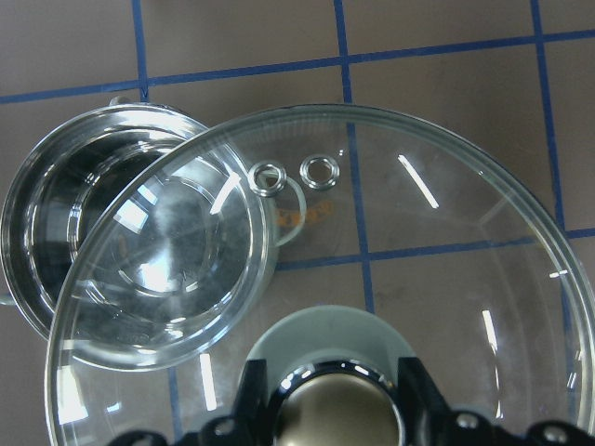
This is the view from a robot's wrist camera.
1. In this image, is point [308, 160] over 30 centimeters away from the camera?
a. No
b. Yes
a
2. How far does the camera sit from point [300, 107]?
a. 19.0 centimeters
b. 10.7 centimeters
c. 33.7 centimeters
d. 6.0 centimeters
a
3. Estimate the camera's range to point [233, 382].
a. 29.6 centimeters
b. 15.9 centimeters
a
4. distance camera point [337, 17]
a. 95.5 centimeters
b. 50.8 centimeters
b
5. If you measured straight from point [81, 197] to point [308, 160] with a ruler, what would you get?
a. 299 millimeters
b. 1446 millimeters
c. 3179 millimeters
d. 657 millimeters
a
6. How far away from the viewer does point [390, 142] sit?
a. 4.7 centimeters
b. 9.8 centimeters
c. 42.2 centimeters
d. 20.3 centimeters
d
